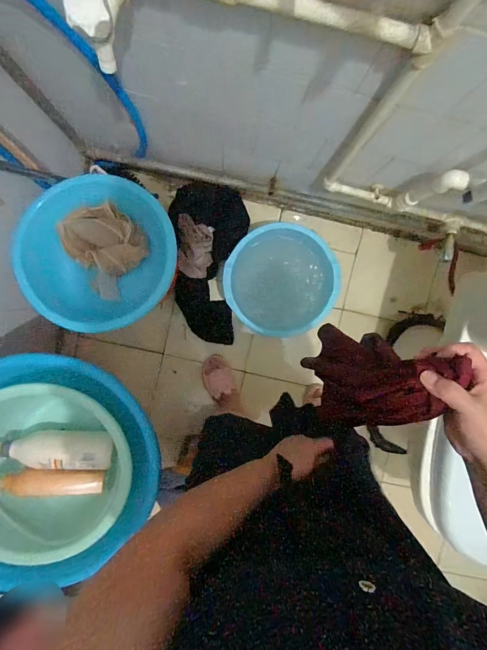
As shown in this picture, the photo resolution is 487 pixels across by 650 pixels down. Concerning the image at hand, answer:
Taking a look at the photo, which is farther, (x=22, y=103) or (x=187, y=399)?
(x=187, y=399)

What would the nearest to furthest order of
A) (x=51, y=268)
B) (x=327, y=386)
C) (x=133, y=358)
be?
1. (x=327, y=386)
2. (x=51, y=268)
3. (x=133, y=358)

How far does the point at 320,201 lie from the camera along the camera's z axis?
3.088ft

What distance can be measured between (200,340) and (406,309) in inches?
29.78

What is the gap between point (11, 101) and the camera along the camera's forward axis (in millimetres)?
657

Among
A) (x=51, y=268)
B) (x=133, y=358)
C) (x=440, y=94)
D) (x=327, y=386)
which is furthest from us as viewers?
(x=133, y=358)

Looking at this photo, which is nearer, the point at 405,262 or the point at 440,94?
the point at 440,94

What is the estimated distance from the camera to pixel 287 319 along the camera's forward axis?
109.5 centimetres

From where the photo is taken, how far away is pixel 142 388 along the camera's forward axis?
111.0 centimetres

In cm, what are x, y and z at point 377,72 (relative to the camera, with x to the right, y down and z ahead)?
(19.6, -37.0, 46.6)

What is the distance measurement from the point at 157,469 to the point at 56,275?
477 millimetres

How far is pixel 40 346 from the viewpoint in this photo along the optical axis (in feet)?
3.010

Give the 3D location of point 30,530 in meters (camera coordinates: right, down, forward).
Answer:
(-0.449, 0.432, 0.670)

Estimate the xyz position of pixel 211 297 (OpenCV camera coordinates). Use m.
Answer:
(-0.107, -0.092, 1.078)

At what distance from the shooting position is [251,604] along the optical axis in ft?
1.244

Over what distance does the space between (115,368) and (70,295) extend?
44.1cm

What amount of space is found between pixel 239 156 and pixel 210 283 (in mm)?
390

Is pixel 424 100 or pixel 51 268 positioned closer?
pixel 424 100

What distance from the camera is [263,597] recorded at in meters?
0.388

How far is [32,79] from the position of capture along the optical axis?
25.57 inches

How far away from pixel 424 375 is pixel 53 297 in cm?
70.7

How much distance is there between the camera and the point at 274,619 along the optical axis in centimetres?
38.2

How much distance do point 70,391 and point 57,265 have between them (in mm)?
286
